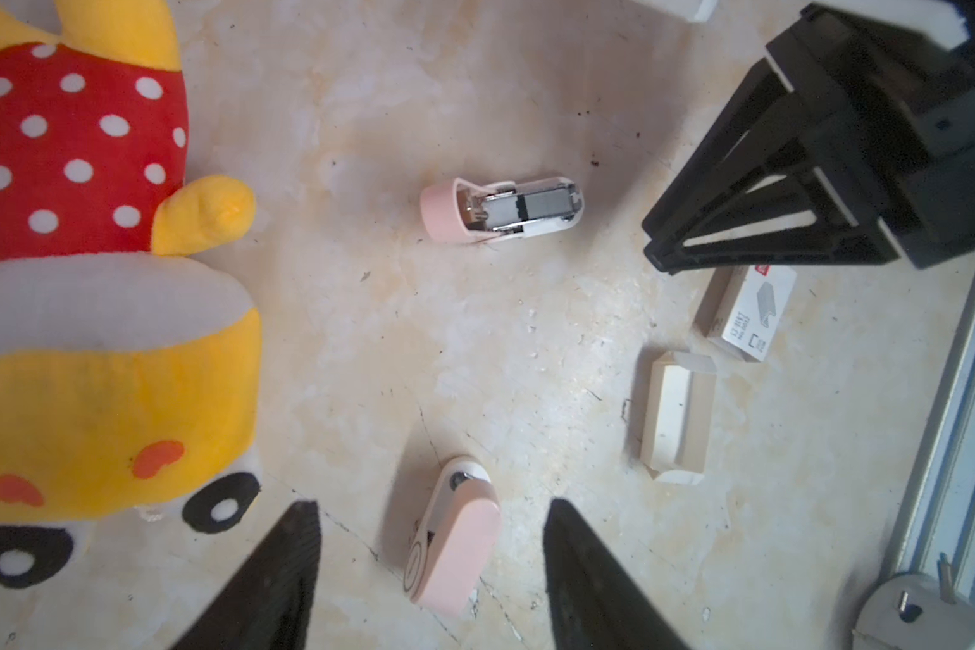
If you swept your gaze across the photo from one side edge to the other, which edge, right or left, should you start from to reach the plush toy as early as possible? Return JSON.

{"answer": "left"}

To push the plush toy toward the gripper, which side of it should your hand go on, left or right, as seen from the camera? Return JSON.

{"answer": "left"}

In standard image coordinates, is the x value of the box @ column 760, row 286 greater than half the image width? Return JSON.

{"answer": "yes"}

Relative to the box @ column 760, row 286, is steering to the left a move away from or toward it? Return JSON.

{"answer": "away from"}

